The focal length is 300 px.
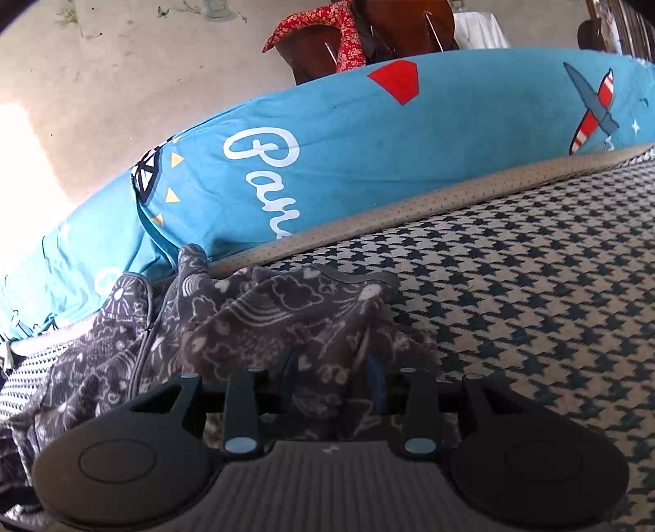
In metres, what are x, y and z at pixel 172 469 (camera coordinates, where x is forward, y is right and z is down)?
(0.044, -0.030, 0.036)

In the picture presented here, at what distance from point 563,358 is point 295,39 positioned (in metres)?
1.338

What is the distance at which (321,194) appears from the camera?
1.058 ft

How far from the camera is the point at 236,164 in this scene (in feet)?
1.022

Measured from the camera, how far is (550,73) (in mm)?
247

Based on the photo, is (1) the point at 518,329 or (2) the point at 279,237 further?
(2) the point at 279,237

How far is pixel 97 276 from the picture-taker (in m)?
0.362

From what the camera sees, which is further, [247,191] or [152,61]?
[152,61]

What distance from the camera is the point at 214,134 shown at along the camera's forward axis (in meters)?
0.303

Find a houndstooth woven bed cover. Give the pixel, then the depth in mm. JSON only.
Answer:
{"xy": [532, 287], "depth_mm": 186}

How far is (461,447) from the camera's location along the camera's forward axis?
52 millimetres

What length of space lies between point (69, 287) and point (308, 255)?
42.0 centimetres

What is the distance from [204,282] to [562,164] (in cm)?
42.6

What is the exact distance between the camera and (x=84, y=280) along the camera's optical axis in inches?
14.37

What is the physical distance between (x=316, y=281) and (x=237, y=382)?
0.126 m

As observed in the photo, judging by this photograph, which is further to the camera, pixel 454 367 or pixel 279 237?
pixel 279 237

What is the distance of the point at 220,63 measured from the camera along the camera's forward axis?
98.0 cm

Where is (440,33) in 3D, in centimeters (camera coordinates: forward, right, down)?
(67.3, 34.7, -78.5)
